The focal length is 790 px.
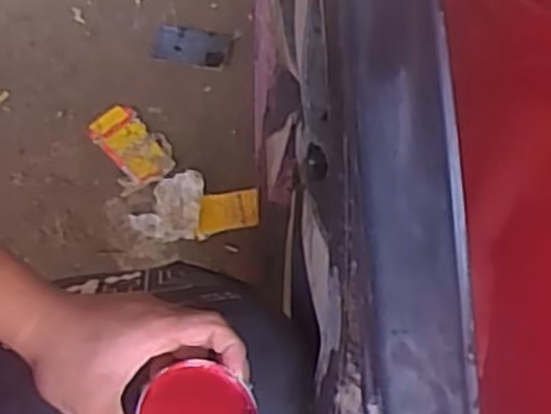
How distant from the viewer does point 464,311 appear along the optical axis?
0.29 m

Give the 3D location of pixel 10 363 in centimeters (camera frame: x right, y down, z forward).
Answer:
(-18.7, 11.0, 55.3)

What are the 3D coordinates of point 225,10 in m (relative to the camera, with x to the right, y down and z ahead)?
(-0.081, -0.319, 1.278)

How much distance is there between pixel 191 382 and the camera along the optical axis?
1.741ft

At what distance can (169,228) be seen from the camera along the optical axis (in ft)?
3.52

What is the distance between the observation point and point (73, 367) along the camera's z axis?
20.04 inches

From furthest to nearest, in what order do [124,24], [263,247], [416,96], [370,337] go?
[124,24] → [263,247] → [370,337] → [416,96]

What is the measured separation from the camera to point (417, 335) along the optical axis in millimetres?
311

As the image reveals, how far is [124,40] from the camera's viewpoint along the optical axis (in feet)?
4.07

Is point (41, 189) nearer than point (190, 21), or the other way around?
point (41, 189)

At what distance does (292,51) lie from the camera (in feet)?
2.54

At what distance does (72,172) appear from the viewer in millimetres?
1110

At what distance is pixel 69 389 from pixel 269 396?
0.17m

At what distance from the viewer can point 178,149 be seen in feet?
3.71

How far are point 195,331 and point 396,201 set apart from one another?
26.6 centimetres

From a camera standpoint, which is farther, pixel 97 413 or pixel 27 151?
pixel 27 151

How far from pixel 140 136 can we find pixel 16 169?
0.18 meters

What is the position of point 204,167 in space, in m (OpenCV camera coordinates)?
(-0.100, -0.055, 1.114)

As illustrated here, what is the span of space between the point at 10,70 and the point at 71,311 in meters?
0.77

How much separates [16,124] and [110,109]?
0.14 metres

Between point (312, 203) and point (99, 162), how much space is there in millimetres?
580

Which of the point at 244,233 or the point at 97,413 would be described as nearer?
the point at 97,413

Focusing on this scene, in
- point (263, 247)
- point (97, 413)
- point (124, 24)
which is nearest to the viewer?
point (97, 413)
